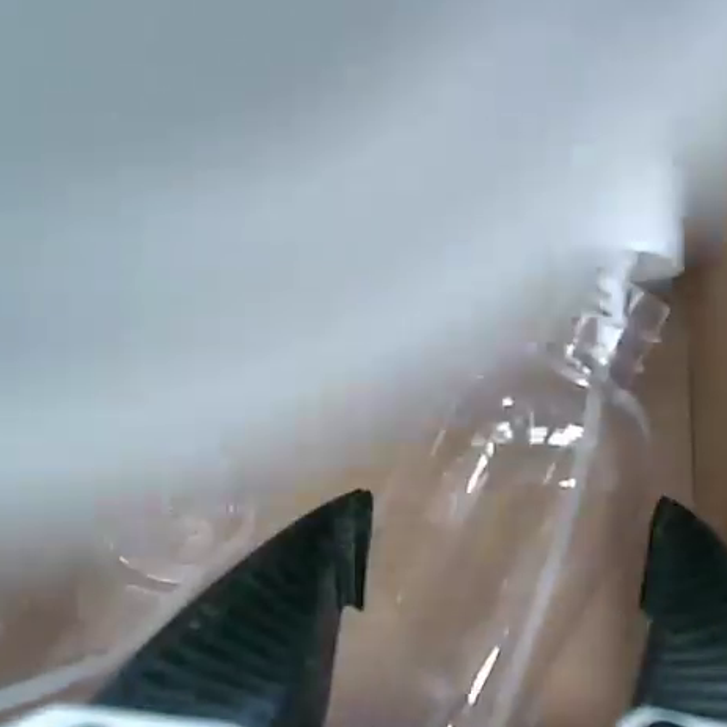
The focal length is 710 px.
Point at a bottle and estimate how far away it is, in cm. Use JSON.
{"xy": [489, 564], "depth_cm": 14.8}
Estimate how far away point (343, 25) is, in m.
0.138
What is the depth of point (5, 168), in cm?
15.1
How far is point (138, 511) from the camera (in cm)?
15.7
